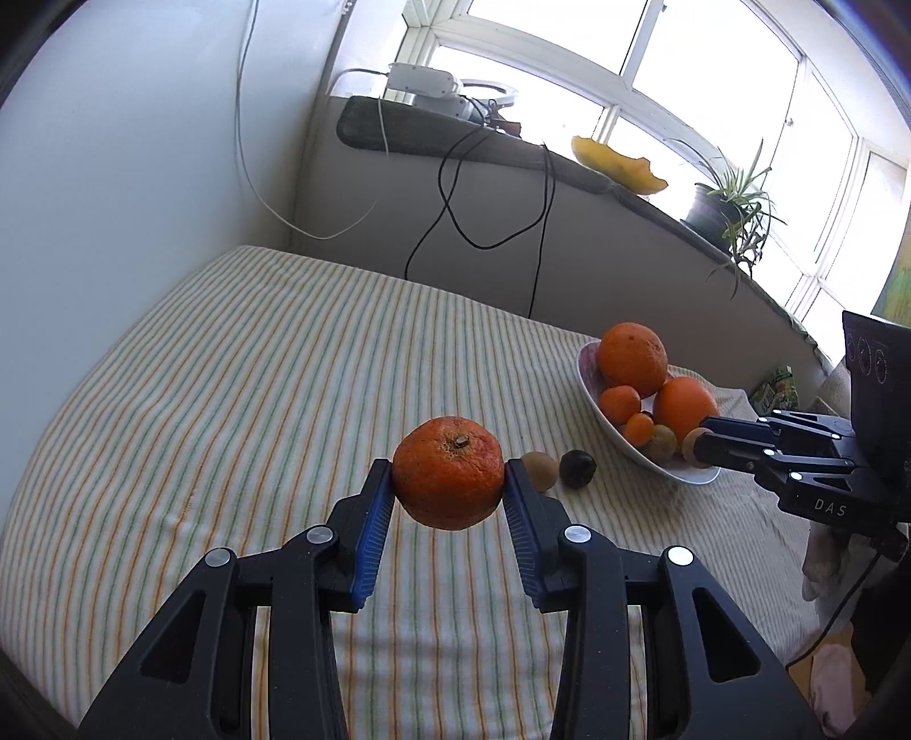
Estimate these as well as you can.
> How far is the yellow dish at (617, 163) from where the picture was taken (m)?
The yellow dish at (617, 163) sits about 0.429m away.
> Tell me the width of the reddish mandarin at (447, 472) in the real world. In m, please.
Best guess: 0.035m.
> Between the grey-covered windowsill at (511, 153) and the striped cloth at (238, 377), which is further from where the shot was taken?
My answer is the grey-covered windowsill.
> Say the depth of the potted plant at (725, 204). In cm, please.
Looks like 44.1cm.
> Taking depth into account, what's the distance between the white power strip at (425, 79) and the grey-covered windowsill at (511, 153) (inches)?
7.2in or so.
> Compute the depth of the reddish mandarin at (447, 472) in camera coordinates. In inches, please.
Roughly 3.9in from the viewpoint.
